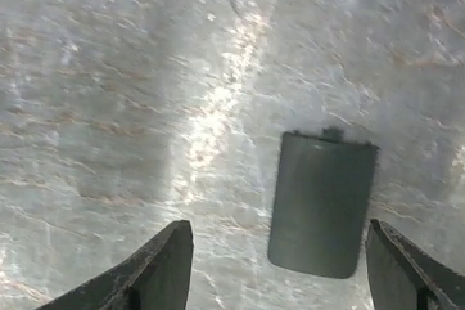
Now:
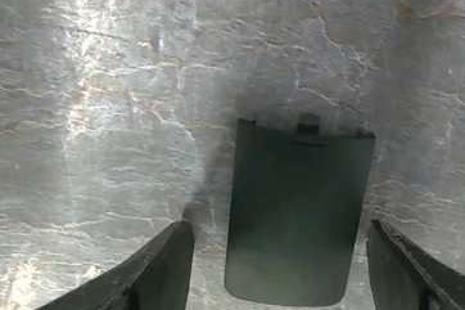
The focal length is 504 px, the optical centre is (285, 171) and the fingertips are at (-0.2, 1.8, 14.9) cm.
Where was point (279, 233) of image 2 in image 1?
[308, 217]
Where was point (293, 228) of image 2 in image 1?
[318, 213]
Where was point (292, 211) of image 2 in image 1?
[317, 200]
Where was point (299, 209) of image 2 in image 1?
[322, 198]
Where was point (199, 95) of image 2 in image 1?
[259, 115]
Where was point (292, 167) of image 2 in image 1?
[316, 166]
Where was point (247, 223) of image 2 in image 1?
[285, 208]
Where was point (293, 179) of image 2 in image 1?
[317, 175]
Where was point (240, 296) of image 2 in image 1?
[279, 267]
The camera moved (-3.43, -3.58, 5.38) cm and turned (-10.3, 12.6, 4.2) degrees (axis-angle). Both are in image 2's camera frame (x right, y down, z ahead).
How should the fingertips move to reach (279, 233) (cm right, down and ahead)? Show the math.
In image 1: (308, 217)
Lens distortion: small
With the camera's turn undone = (308, 217) rotated by (10.3, -12.6, -4.2) degrees = (196, 128)
Disparity in y = 128 - 233 = -105 px
Pixels from centre = 128 - 171 = -43 px
Depth = (focal length * move down - pixels from centre * move ahead) / disparity = (504 * (-3.58) - (-43) * 5.38) / (-105) = (-1804.32 - (-231.34)) / (-105) = -1572.98 / (-105) = 15.0 cm
Right of the camera = (x - centre x) * depth / focal length = (279 - 285) * 15.0 / 504 = -0.2 cm
Down from the camera = (y - centre y) * depth / focal length = (233 - 171) * 15.0 / 504 = 1.8 cm
From the fingertips = (right, down, depth) - fingertips = (-0.2, 1.8, 15.0) - (-0.2, 1.8, 14.9) = (0.0, 0.0, 0.1) cm
Would closing now pinch that exact spot? yes
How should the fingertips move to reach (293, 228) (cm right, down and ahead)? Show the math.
In image 1: (318, 213)
Lens distortion: small
With the camera's turn undone = (318, 213) rotated by (10.3, -12.6, -4.2) degrees = (206, 123)
Disparity in y = 123 - 228 = -105 px
Pixels from centre = 123 - 171 = -48 px
Depth = (focal length * move down - pixels from centre * move ahead) / disparity = (504 * (-3.58) - (-48) * 5.38) / (-105) = (-1804.32 - (-258.24)) / (-105) = -1546.08 / (-105) = 14.7 cm
Right of the camera = (x - centre x) * depth / focal length = (293 - 285) * 14.7 / 504 = 0.2 cm
Down from the camera = (y - centre y) * depth / focal length = (228 - 171) * 14.7 / 504 = 1.7 cm
From the fingertips = (right, down, depth) - fingertips = (0.2, 1.7, 14.7) - (-0.2, 1.8, 14.9) = (0.4, -0.1, -0.2) cm
Would closing now pinch that exact spot? yes
